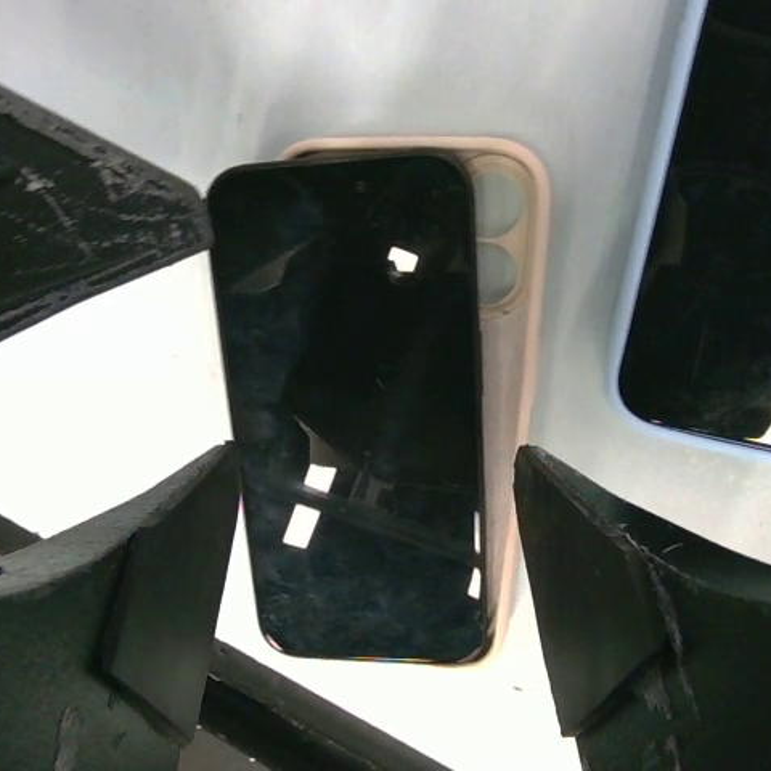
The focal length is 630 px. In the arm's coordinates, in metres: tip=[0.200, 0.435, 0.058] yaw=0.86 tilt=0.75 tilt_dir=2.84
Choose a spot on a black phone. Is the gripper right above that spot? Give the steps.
Black phone: pixel (350, 402)
Where the gripper would land: (410, 431)
Error right in the picture ~ -0.016 m
Error up in the picture ~ 0.008 m
Picture right, in the arm's axes = (cos(yaw), sin(yaw)) = (cos(0.86), sin(0.86)) = (0.652, 0.758)
Picture up, in the arm's axes = (-sin(yaw), cos(yaw)) = (-0.758, 0.652)
Move = error right * picture right + error up * picture up = -0.016 * (0.652, 0.758) + 0.008 * (-0.758, 0.652) = (-0.016, -0.007) m
Target = tip + move = (0.200, 0.435) + (-0.016, -0.007) = (0.184, 0.428) m
Length of the move = sqrt((-0.016)**2 + (-0.007)**2) = 0.017 m
Lined up (within 0.02 m)? 0.017 < 0.02, so yes
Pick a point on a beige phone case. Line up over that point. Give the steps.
Beige phone case: pixel (511, 305)
Where the gripper would land: (410, 431)
Error right in the picture ~ 0.025 m
Error up in the picture ~ 0.034 m
Picture right, in the arm's axes = (cos(yaw), sin(yaw)) = (cos(0.86), sin(0.86)) = (0.652, 0.758)
Picture up, in the arm's axes = (-sin(yaw), cos(yaw)) = (-0.758, 0.652)
Move = error right * picture right + error up * picture up = 0.025 * (0.652, 0.758) + 0.034 * (-0.758, 0.652) = (-0.009, 0.041) m
Target = tip + move = (0.200, 0.435) + (-0.009, 0.041) = (0.191, 0.476) m
Length of the move = sqrt((-0.009)**2 + 0.041**2) = 0.042 m
Lined up before moving (within 0.02 m)? 0.042 >= 0.02, so no
